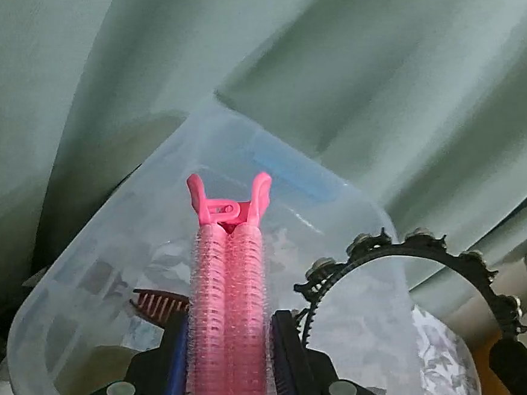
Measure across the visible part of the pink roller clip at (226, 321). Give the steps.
Real size ≈ 2.3 cm
Edge pixels: (190, 321), (264, 322)
Apparent size = √((264 - 190)² + (322 - 321)²) = 74 px
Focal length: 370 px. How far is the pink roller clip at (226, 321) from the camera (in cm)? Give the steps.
Depth = focal length · real size / apparent size = 370 · 2.3 / 74 = 11.5 cm
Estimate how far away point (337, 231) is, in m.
0.360
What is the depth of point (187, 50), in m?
0.328
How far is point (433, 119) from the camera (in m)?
0.380
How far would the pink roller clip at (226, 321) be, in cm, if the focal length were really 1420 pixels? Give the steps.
Depth = focal length · real size / apparent size = 1420 · 2.3 / 74 = 44.1 cm
